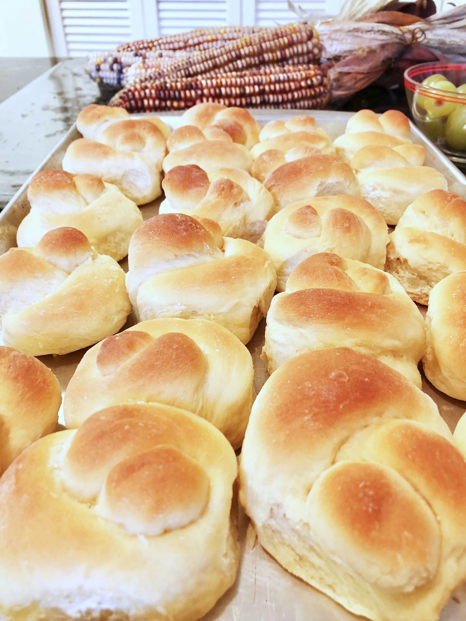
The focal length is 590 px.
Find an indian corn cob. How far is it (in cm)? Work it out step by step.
Position in the image: (207, 52)
Endpoints: (85, 67), (318, 41)
Size in pixels = √((318 - 85)² + (67 - 41)²) = 234 px
Physical size ≈ 20.5 cm
Distance = focal length × physical size / size in pixels = 590 × 20.5 / 234 = 51.7 cm
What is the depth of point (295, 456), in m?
0.248
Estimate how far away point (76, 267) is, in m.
0.334
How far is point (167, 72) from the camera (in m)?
0.510
